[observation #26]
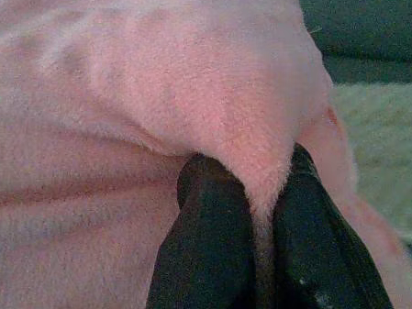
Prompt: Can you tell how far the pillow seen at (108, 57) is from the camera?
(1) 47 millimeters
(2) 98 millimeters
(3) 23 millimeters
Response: (2) 98 millimeters

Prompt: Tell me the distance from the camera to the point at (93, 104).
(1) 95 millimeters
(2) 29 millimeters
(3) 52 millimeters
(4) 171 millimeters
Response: (1) 95 millimeters

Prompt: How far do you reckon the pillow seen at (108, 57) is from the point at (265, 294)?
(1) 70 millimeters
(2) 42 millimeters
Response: (1) 70 millimeters

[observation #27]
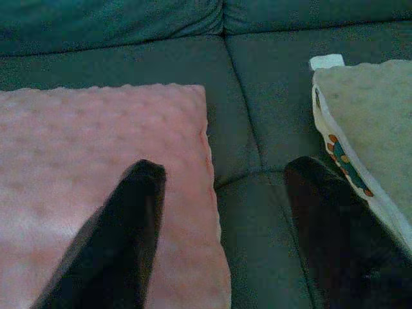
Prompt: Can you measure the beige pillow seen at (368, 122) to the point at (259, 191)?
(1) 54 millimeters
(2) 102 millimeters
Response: (2) 102 millimeters

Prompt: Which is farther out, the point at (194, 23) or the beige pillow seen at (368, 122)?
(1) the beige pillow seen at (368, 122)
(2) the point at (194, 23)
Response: (2) the point at (194, 23)

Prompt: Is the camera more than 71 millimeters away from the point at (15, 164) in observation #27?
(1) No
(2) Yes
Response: (2) Yes

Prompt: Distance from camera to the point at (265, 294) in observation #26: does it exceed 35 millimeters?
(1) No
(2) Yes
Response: (2) Yes

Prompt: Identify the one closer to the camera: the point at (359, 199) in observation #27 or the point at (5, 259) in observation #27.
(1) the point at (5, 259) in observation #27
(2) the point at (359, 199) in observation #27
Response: (2) the point at (359, 199) in observation #27

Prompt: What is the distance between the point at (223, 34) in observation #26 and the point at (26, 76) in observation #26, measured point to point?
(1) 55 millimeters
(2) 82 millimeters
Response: (1) 55 millimeters

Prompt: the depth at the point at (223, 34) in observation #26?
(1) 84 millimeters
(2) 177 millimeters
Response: (1) 84 millimeters

